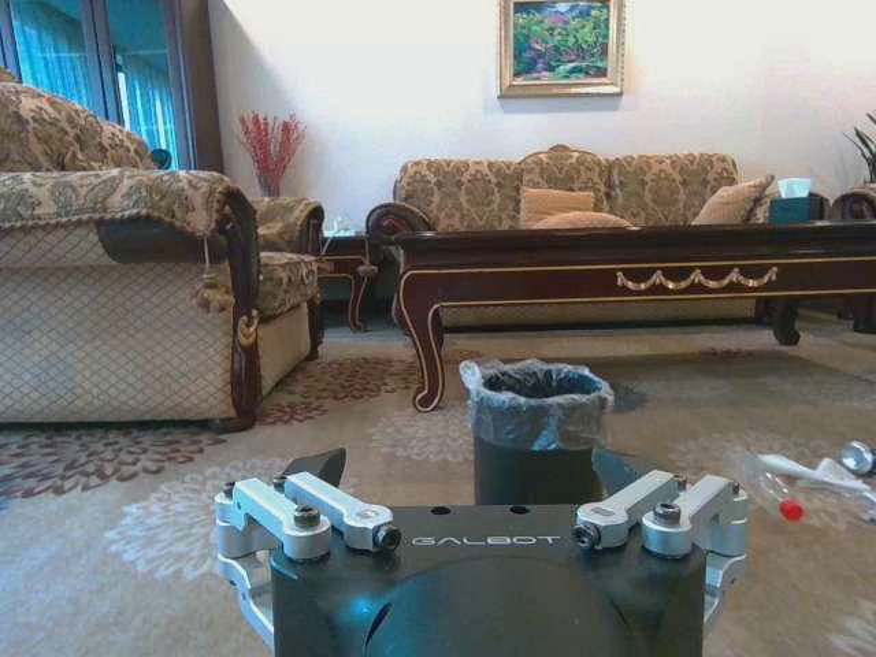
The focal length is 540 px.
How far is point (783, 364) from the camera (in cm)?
197.4
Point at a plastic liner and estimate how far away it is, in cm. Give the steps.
Location: (527, 404)
Edge pixels: (469, 407), (611, 404)
Size in pixels = √((611 − 469)² + (407 − 404)²) = 142 px
Actual size ≈ 21.7 cm
Distance = focal length × actual size / size in pixels = 540 × 21.7 / 142 = 82.5 cm
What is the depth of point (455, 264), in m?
1.507
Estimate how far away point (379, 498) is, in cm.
106.7
